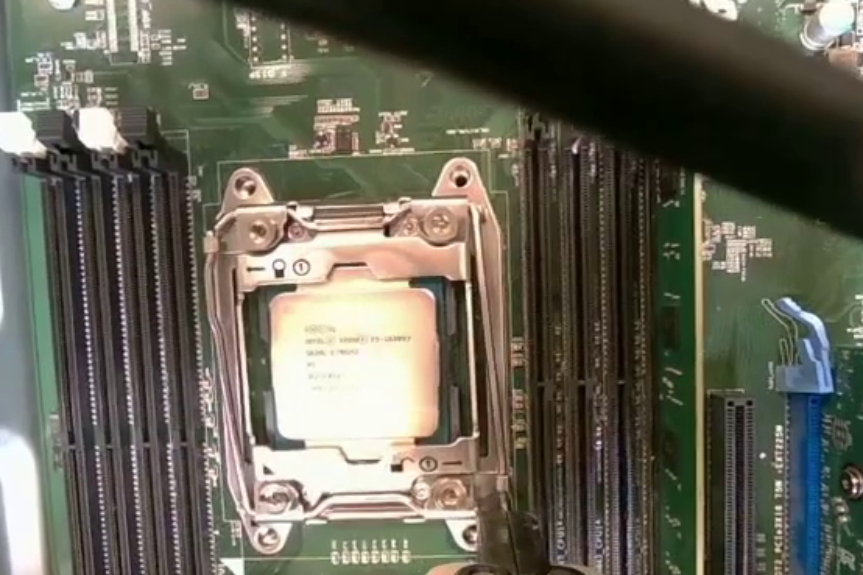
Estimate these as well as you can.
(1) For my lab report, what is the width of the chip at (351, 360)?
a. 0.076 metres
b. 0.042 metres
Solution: b
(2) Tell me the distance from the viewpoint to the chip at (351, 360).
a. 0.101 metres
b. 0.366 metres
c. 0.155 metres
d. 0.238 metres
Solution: c
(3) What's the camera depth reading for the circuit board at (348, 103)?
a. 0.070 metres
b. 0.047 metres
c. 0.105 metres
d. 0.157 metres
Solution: d
